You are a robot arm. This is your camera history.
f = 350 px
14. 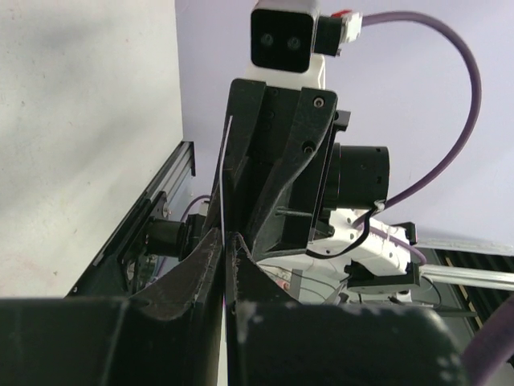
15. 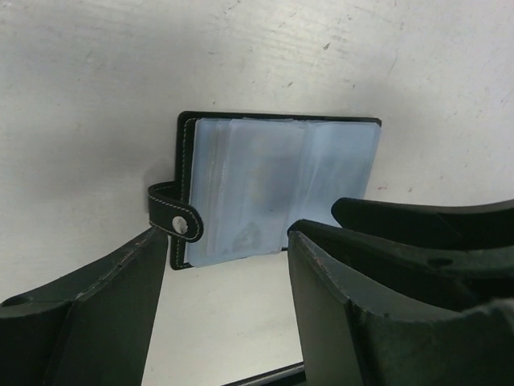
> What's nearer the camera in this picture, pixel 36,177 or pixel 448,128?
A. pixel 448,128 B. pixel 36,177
B. pixel 36,177
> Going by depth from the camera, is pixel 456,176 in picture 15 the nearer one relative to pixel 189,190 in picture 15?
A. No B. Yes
A. No
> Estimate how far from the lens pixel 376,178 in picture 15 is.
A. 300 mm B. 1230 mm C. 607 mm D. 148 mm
A. 300 mm
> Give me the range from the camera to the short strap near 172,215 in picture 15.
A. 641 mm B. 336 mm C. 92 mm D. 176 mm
D. 176 mm
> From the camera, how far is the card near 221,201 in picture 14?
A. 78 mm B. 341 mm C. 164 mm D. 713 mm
C. 164 mm
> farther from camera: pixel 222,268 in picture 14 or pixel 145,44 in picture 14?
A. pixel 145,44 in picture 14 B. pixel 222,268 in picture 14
A. pixel 145,44 in picture 14
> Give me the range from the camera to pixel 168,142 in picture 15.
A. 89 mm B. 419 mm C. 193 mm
C. 193 mm
